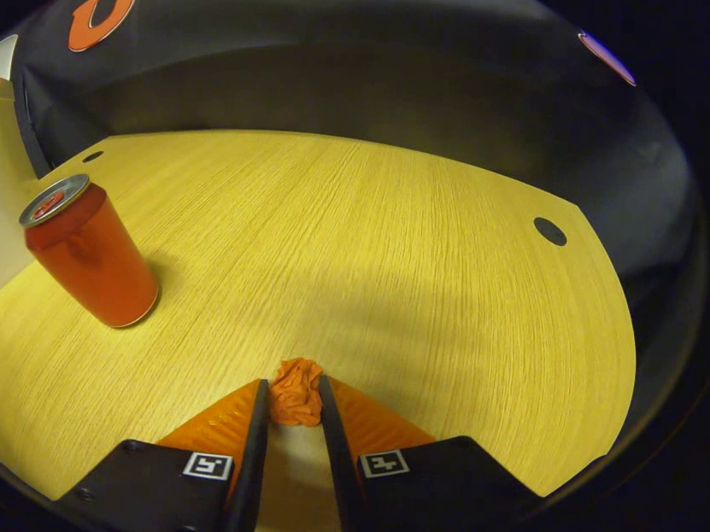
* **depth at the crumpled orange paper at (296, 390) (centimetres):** 12.9
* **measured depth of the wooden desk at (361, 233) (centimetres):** 23.5
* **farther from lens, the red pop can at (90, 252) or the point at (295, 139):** point at (295, 139)
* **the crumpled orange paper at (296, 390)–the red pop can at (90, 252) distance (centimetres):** 14.1
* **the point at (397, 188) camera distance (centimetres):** 29.6
